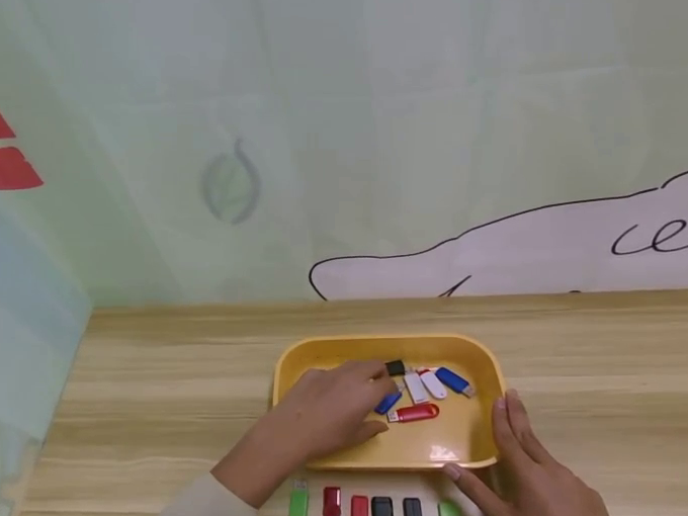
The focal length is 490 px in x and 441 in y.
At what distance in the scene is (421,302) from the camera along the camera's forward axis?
686 mm

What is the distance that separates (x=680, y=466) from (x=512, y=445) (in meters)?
0.200

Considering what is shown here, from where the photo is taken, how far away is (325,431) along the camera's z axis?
42.6 centimetres

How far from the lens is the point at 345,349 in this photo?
1.962ft

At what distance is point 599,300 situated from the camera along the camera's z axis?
2.256 feet

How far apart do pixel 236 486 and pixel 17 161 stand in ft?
1.335

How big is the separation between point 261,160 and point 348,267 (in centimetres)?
20.8

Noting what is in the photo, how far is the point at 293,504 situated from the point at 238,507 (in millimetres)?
156

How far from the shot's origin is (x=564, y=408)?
1.914 feet

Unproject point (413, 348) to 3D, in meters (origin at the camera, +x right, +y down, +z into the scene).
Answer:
(0.083, 0.122, 0.610)

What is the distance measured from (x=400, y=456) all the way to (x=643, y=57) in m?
0.581

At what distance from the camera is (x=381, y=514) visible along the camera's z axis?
50.3 cm

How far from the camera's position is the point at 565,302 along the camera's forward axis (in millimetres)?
689

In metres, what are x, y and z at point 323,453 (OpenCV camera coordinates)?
(-0.018, 0.192, 0.428)

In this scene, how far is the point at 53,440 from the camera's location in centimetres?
54.2

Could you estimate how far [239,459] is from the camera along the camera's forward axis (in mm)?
399

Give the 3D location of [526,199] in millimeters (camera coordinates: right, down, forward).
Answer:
(187, -66, 551)
